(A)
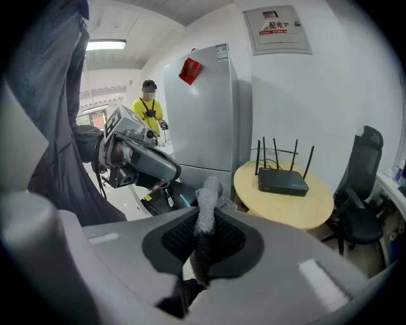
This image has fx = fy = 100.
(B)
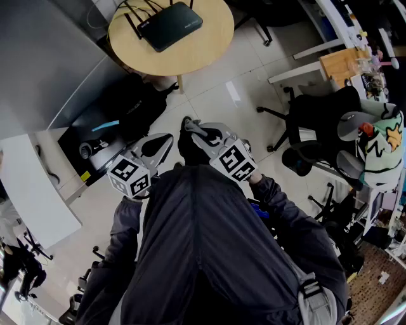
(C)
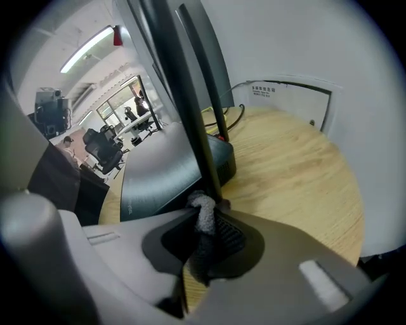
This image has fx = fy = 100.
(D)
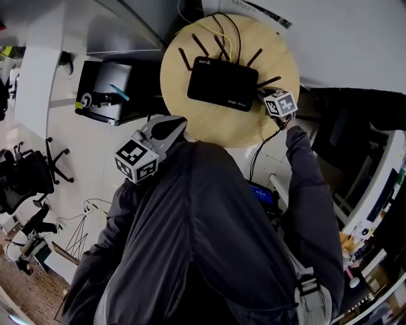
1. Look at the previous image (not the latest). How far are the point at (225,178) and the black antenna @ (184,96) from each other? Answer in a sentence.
A straight line from the point at (225,178) to the black antenna @ (184,96) would be 10.9 centimetres long.
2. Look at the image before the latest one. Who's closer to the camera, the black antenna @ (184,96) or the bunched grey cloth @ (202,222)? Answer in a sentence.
In the comparison between the black antenna @ (184,96) and the bunched grey cloth @ (202,222), the closer to the camera is the black antenna.
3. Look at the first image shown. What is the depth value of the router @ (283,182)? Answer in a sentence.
From where the picture was taken, the router @ (283,182) is about 38.0 centimetres away.
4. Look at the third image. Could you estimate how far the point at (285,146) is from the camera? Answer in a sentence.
From the lens, the point at (285,146) is about 13.8 centimetres away.
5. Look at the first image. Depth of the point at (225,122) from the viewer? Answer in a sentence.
In camera coordinates, the point at (225,122) has a depth of 54.2 centimetres.
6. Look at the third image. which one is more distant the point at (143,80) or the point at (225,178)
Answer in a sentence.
Between the point at (225,178) and the point at (143,80), the one that lies farther from the camera is the point at (143,80).
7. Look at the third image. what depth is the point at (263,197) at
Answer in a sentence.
Seen from the camera, the point at (263,197) lies at a depth of 10.1 centimetres.
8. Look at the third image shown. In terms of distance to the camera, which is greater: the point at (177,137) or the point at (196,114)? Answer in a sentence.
Given the point at (177,137) and the point at (196,114), the farther one from the lens is the point at (177,137).
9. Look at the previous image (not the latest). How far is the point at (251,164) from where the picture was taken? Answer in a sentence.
From the lens, the point at (251,164) is about 13.9 centimetres away.
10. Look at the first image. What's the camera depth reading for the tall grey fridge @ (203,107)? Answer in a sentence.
The depth at the tall grey fridge @ (203,107) is 55.8 centimetres.
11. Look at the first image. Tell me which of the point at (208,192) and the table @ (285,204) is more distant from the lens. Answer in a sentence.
For the point at (208,192) versus the table @ (285,204), the deeper object is the table @ (285,204).
